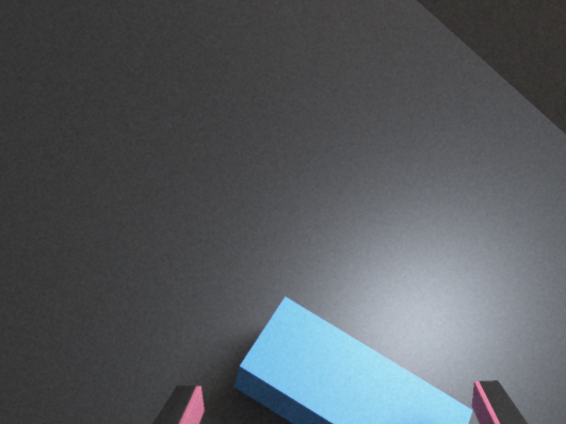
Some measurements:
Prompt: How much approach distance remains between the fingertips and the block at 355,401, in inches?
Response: 0.4 inches

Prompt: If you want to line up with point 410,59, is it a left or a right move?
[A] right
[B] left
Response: [A]

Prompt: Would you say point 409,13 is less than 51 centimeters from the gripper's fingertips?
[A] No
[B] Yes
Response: [B]

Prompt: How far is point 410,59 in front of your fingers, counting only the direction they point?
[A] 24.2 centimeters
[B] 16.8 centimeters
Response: [A]

